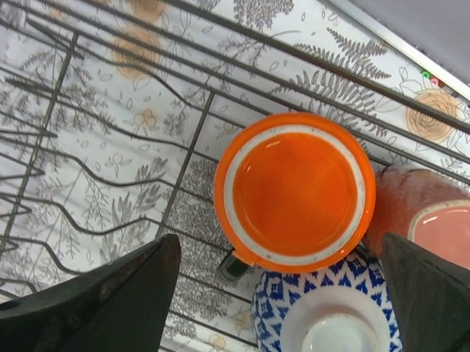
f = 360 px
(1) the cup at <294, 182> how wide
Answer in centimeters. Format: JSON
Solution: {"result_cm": 8.1}
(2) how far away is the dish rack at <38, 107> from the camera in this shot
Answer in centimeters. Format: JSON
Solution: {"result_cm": 28.3}
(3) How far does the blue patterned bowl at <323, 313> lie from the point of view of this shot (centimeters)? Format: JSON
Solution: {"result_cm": 21.5}
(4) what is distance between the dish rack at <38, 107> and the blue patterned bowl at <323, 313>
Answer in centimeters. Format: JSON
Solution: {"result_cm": 27.2}
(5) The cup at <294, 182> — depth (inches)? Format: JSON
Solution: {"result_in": 7.0}
